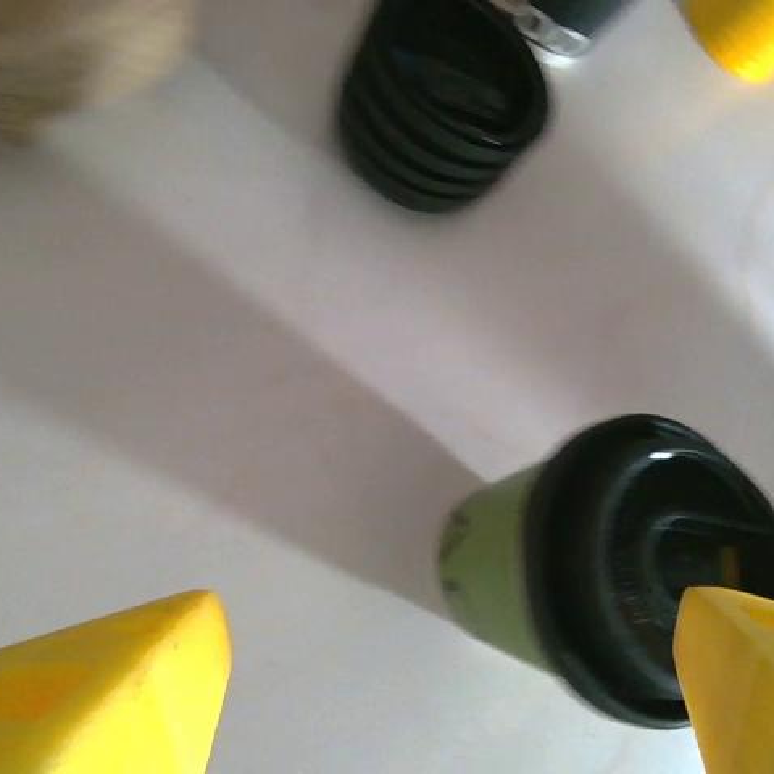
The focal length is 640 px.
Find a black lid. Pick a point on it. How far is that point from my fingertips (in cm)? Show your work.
Where the fingertips would meet: pixel (451, 621), depth: about 9.4 cm
Black lid: pixel (642, 515), depth: about 17.3 cm
Ahead = object depth - fingertip depth = 17.3 - 9.4 = 7.9 cm
Right of the fingertips: about 5.3 cm
Down from the fingertips: about 0.0 cm
Distance = sqrt(ahead^2 + right^2 + down^2) = sqrt(7.9^2 + 5.3^2 + 0.0^2) = 9.5 cm
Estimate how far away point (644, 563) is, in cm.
16.8
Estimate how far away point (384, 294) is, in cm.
29.4
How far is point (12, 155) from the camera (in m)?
0.24
